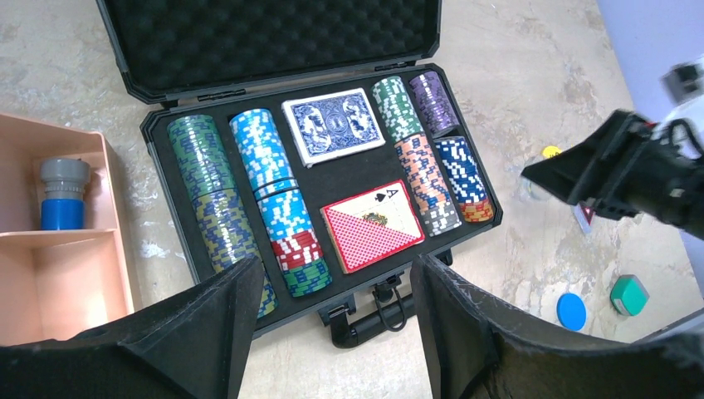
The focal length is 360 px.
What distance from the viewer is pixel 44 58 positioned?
321mm

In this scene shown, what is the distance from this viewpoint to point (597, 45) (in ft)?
2.17

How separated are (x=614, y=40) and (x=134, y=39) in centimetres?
83.8

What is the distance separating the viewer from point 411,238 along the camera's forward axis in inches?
13.94

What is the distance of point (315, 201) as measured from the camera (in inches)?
13.08

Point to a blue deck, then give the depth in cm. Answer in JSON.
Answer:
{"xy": [332, 125], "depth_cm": 35.0}

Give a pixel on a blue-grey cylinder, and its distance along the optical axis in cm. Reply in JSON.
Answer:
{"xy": [63, 193], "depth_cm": 28.1}

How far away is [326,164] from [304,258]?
9.6cm

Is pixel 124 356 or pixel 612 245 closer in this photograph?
pixel 124 356

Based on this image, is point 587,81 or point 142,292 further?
point 587,81

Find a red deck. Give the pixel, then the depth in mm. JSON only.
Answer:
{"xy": [374, 224], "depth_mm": 342}

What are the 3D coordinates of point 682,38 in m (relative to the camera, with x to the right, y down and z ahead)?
(0.565, -0.285, 0.614)

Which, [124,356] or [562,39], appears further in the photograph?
[562,39]

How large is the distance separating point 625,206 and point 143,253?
46.5 centimetres

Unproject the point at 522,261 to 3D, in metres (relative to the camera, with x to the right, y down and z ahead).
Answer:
(0.224, 0.079, 0.480)

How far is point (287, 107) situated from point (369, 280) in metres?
0.18

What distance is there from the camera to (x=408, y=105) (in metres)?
0.38

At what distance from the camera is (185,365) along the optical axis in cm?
8.2

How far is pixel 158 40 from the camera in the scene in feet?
0.97

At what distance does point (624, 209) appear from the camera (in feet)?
1.17
